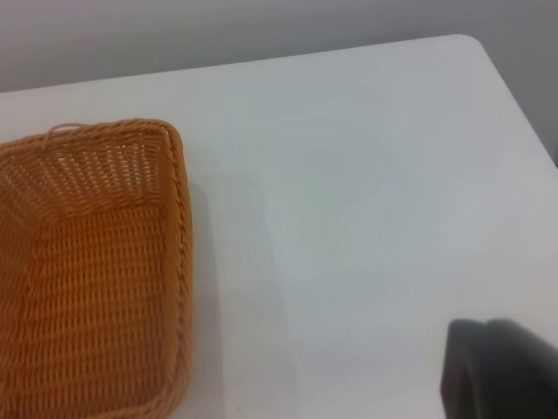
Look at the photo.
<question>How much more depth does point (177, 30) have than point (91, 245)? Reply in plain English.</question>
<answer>202 mm.</answer>
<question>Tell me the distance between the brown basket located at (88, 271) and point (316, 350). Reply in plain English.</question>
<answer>The distance is about 228 mm.</answer>
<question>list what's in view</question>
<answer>brown woven basket, white table, dark gripper part</answer>
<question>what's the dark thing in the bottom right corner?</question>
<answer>part of the gripper, likely a finger</answer>
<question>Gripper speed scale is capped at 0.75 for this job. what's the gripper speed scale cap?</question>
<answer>The gripper speed scale is capped at 0.75.</answer>
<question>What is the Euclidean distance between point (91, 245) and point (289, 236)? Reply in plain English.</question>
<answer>Estimated: 196 mm.</answer>
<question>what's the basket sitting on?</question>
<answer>a white table</answer>
